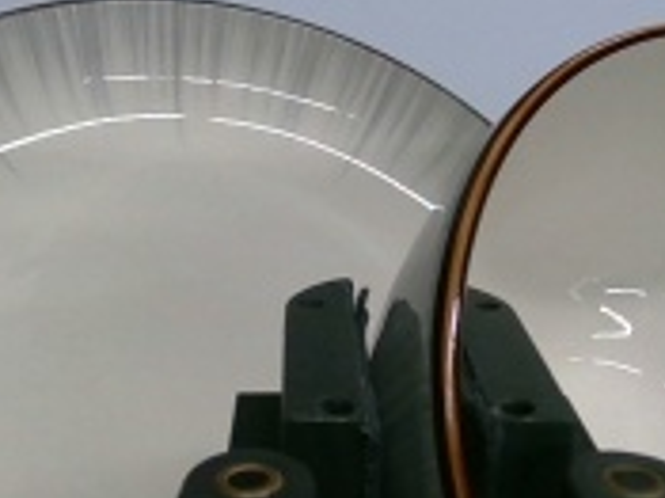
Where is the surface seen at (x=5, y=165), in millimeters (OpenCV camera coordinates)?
(-77, -20, 194)

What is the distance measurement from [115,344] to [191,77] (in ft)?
0.255

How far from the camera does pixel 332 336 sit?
91 mm

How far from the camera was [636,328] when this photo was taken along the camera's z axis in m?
0.142

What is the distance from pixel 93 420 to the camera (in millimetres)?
169

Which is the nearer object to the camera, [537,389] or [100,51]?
[537,389]

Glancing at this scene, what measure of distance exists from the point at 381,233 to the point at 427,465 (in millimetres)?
148

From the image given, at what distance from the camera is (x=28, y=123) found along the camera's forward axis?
199mm

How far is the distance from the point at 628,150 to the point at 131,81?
0.463 ft

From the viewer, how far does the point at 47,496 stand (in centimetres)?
15.5

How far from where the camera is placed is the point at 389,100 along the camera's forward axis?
0.227 meters

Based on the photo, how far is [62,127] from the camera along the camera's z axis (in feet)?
0.670

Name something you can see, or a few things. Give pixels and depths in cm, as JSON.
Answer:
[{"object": "plate", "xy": [55, 306], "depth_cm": 18.2}]

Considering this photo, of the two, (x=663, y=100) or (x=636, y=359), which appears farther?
(x=636, y=359)

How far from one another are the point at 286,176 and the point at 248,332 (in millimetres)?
49

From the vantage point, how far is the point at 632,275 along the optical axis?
0.446ft

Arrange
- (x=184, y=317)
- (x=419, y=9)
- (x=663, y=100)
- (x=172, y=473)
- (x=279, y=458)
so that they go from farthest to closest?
1. (x=419, y=9)
2. (x=184, y=317)
3. (x=172, y=473)
4. (x=663, y=100)
5. (x=279, y=458)

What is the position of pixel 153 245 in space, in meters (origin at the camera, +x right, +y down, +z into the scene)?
(-0.043, -0.001, 0.200)
